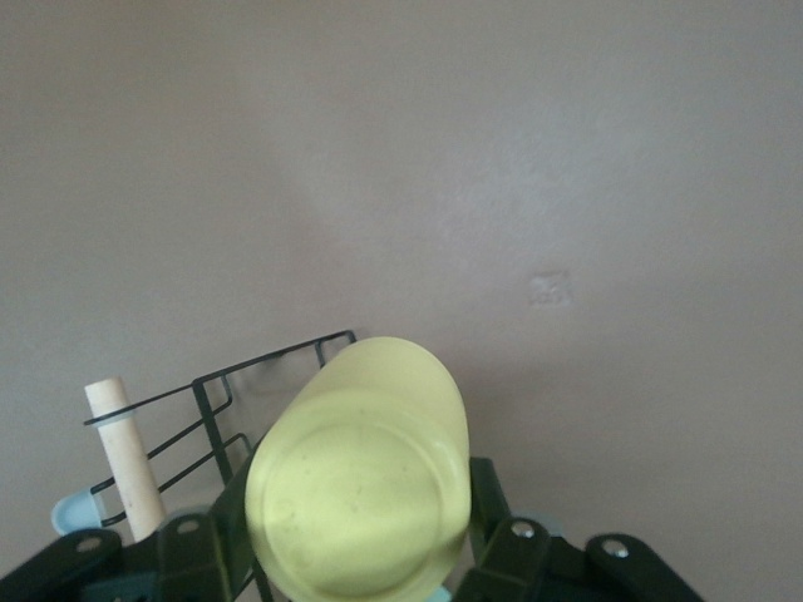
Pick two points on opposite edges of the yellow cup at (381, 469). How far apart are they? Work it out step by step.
Real size ≈ 5.5 cm
Edges: (250, 469), (467, 469)
Size in the image = 467 − 250 = 217 px
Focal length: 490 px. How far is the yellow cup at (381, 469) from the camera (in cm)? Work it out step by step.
Distance = focal length × real size / size in the image = 490 × 5.5 / 217 = 12.4 cm
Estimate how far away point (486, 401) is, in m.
0.349
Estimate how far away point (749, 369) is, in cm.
32.2
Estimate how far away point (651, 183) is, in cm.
32.8
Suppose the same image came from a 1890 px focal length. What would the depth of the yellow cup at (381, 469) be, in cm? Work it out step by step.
Distance = focal length × real size / size in the image = 1890 × 5.5 / 217 = 47.9 cm
